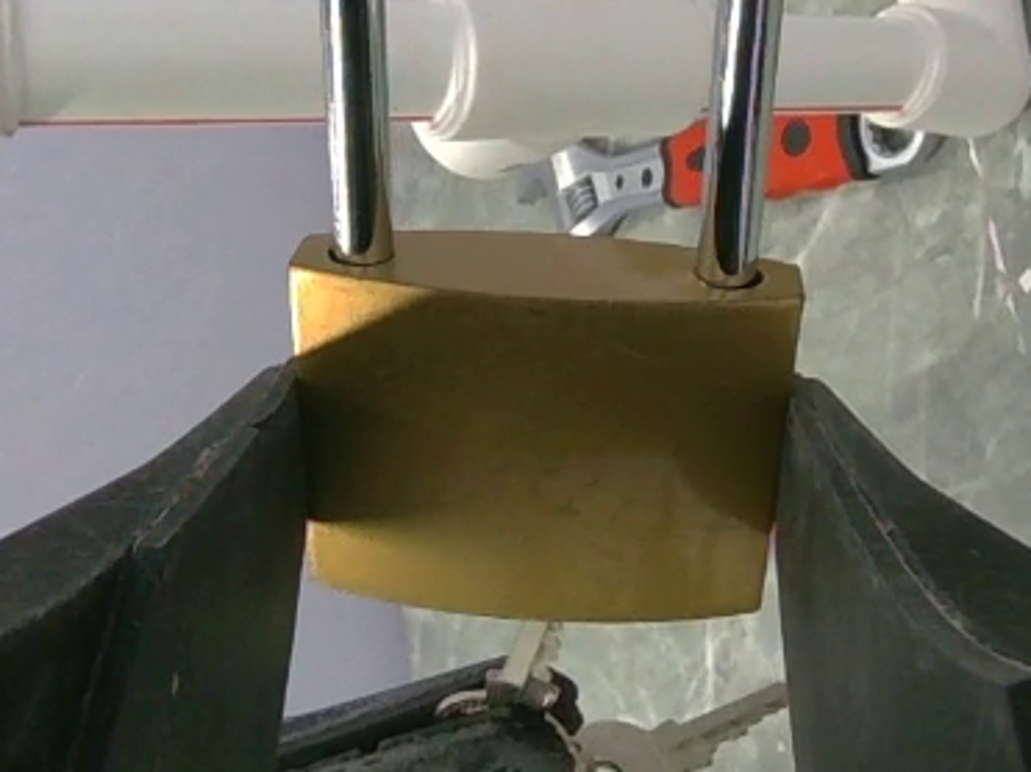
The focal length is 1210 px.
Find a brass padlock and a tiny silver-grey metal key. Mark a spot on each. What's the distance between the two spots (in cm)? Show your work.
Brass padlock: at (546, 373), depth ~ 13.2 cm
Tiny silver-grey metal key: at (651, 756), depth ~ 18.7 cm
Offset across the image ~ 6.7 cm
Depth offset = 18.7 - 13.2 = 5.5 cm
Total distance = sqrt(offset across the image**2 + depth offset**2) = sqrt(6.7**2 + 5.5**2) = 8.7 cm
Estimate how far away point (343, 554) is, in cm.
14.6
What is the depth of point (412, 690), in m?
0.180
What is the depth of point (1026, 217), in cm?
34.9
